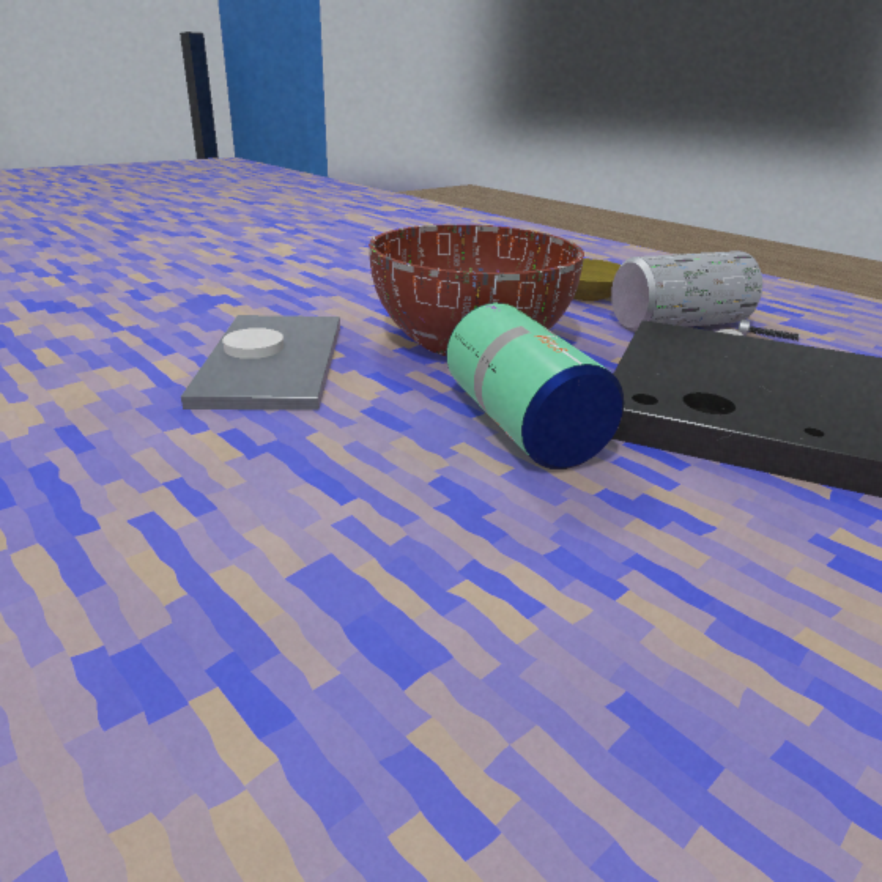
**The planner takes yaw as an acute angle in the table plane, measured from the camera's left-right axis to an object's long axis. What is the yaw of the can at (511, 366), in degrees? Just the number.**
69

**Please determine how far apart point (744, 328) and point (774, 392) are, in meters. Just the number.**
0.177

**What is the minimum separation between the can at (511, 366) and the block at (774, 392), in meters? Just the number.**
0.006

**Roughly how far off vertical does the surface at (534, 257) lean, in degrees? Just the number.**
9

